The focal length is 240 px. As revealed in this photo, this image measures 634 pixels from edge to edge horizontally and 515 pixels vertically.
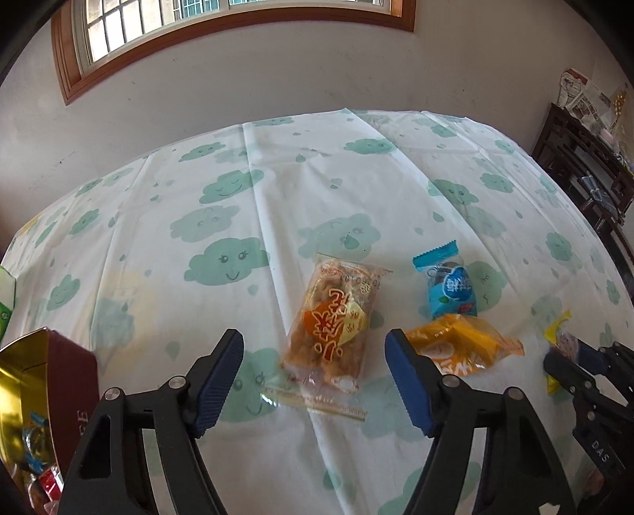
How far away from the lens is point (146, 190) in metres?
0.241

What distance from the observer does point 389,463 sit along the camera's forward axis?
9.8 cm

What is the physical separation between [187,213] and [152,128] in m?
0.931

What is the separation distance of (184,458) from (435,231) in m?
0.220

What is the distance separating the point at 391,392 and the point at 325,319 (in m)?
0.058

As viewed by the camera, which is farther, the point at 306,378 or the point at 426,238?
the point at 426,238

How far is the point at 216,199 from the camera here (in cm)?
22.0

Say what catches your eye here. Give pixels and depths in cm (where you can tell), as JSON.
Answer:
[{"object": "blue packet", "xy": [450, 287], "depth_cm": 13.6}, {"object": "orange foil packet", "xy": [460, 349], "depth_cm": 10.6}, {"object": "clear-wrapped brown rice cake", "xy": [331, 325]}]

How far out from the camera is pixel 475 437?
0.099 m

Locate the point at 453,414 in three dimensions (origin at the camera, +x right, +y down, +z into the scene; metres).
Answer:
(0.041, 0.043, 0.055)

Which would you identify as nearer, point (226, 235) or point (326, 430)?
point (326, 430)

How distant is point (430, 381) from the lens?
7.2cm

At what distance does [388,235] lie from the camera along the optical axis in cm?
18.9

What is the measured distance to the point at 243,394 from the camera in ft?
0.401

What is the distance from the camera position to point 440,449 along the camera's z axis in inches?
1.72

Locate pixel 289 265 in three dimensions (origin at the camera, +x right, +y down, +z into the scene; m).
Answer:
(-0.019, -0.003, 0.173)

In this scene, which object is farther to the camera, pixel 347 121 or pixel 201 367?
pixel 347 121
